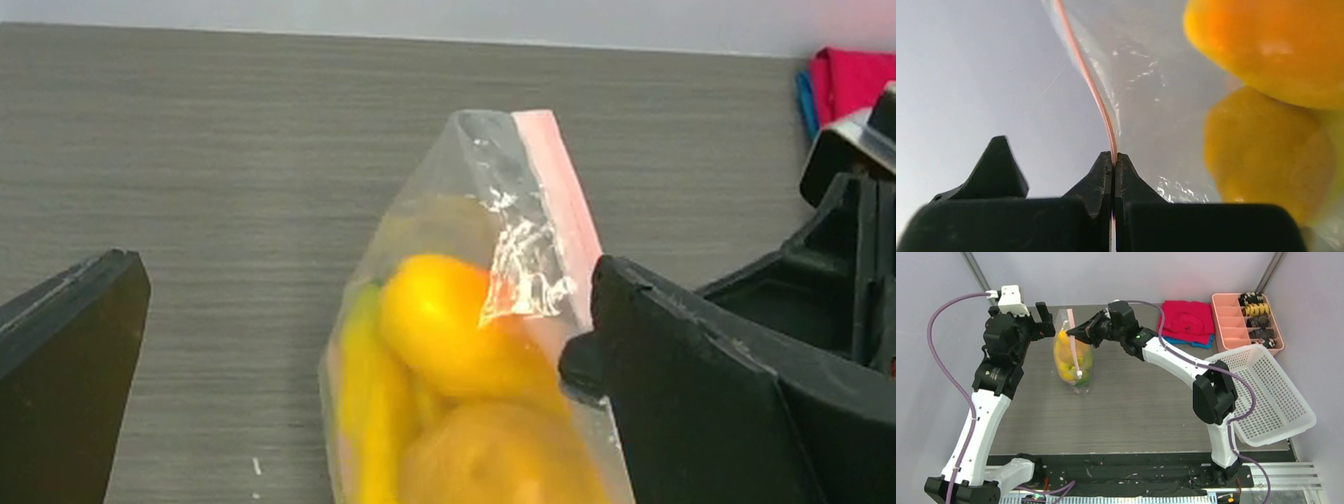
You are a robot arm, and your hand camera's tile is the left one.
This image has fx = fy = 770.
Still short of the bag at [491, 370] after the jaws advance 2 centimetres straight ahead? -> yes
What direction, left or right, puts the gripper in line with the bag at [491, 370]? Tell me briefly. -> right
